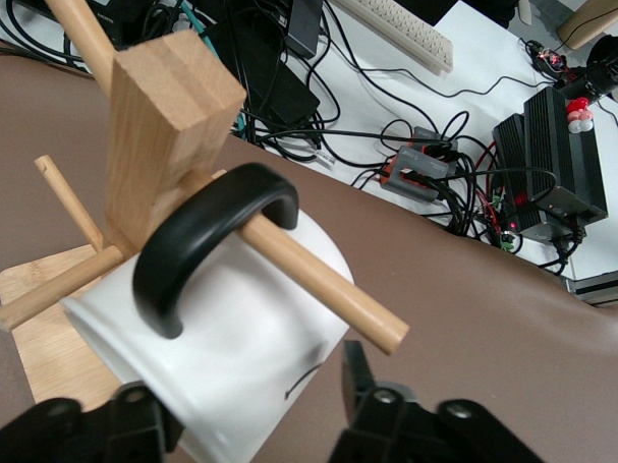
Up/down to aim the gripper at the black handle at pixel [202, 241] (camera frame) - up
sideways move to the black handle at pixel [202, 241] - left: 1.4 centimeters
